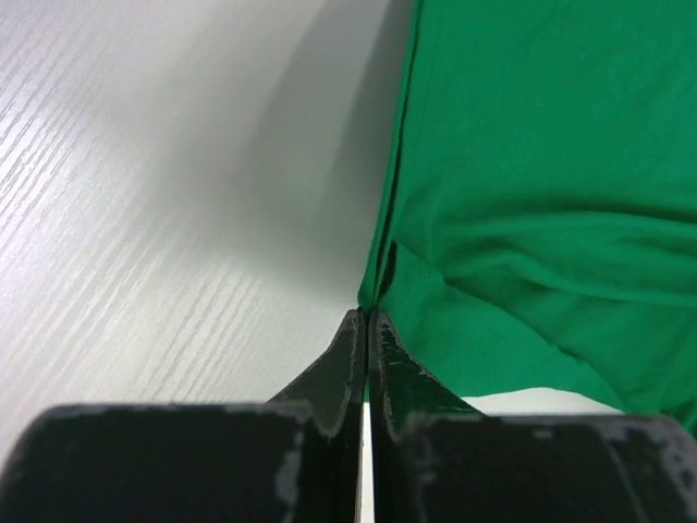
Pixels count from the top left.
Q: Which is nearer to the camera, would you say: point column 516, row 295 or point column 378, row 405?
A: point column 378, row 405
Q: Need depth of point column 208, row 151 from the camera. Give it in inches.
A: It's 7.5 inches away.
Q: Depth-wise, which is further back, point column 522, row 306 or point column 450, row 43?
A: The farther one is point column 522, row 306.
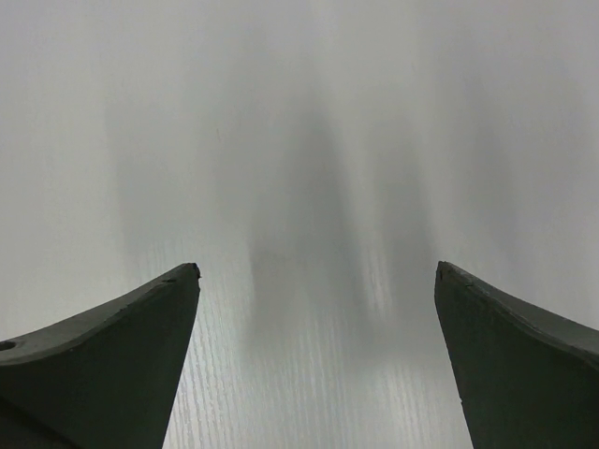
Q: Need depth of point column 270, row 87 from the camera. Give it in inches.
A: It's 8.0 inches away.
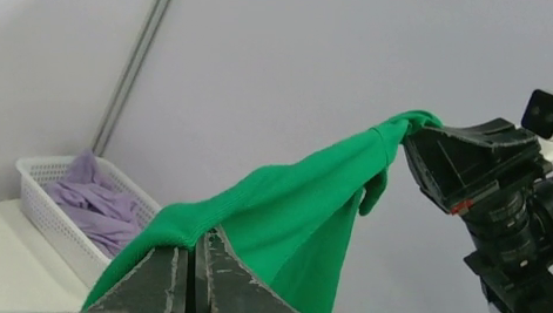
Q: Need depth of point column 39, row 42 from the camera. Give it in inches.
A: It's 35.1 inches away.
